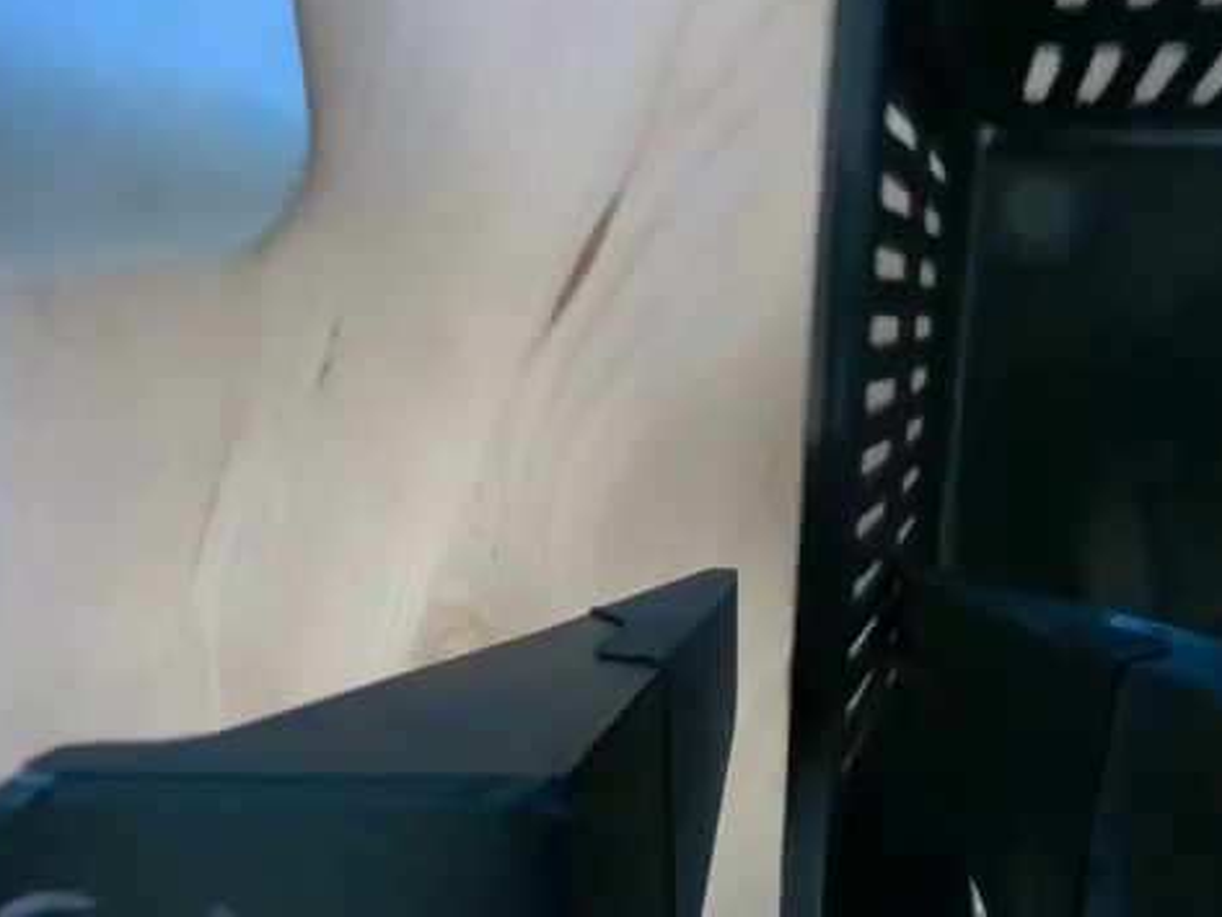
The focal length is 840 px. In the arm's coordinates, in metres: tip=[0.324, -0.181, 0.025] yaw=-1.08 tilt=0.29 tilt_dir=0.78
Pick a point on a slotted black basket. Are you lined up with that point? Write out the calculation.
Slotted black basket: at (1023, 91)
Where the gripper would land: (802, 606)
Gap right in the image ≈ 0.030 m
Gap up in the image ≈ 0.069 m
Image right, in the arm's axes = (cos(yaw), sin(yaw)) = (cos(-1.08), sin(-1.08)) = (0.471, -0.882)
Image up, in the arm's axes = (-sin(yaw), cos(yaw)) = (0.882, 0.471)
Move = gap right * image right + gap up * image up = 0.030 * (0.471, -0.882) + 0.069 * (0.882, 0.471) = (0.075, 0.006) m
Goal = tip + move = (0.324, -0.181) + (0.075, 0.006) = (0.399, -0.175) m
Distance to move = sqrt(0.075^2 + 0.006^2) = 0.075 m
Lined up (within 0.02 m)? 0.075 >= 0.02, so no
